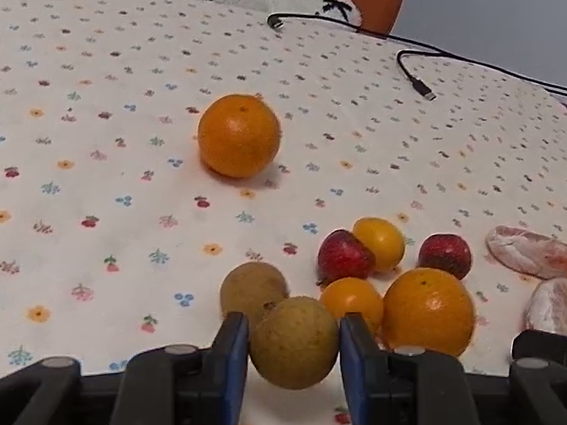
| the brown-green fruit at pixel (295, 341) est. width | 1.0 inches. |
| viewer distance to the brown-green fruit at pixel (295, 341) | 5.8 inches. |
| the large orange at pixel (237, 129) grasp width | 1.6 inches. |
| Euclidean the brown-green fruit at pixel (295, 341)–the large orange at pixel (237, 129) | 5.6 inches. |
